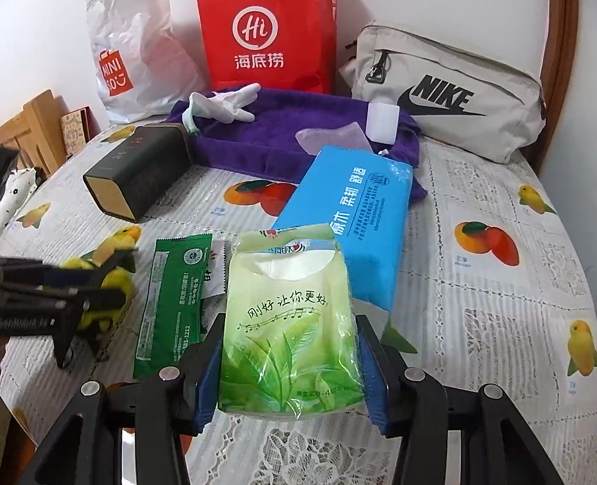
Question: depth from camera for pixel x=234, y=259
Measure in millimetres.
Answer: around 119 millimetres

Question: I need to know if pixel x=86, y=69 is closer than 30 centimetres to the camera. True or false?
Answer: false

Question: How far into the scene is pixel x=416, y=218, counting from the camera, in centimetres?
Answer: around 26 centimetres

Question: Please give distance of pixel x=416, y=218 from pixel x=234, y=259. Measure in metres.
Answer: around 0.21 metres

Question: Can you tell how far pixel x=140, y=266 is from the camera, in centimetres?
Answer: around 23 centimetres

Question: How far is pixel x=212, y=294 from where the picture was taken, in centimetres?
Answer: around 20 centimetres

